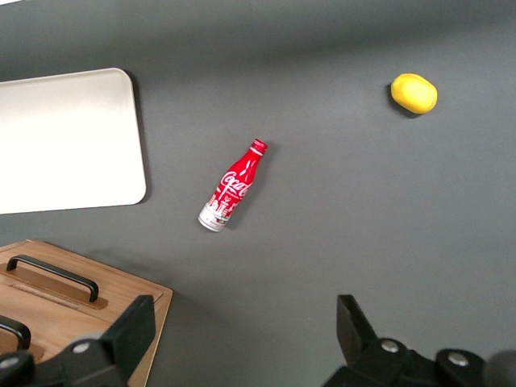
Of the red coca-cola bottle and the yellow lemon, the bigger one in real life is the red coca-cola bottle.
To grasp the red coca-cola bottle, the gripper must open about 5.3 cm.
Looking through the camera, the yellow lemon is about 52.0 cm away.
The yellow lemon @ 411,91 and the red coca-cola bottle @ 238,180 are 33.5 cm apart.
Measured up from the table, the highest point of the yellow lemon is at 5.1 cm.
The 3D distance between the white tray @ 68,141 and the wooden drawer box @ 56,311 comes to 34.4 cm.
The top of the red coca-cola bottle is 4.8 cm above the table.
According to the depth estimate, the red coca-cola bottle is 57.3 cm from the camera.
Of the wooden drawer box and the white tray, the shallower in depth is the wooden drawer box.
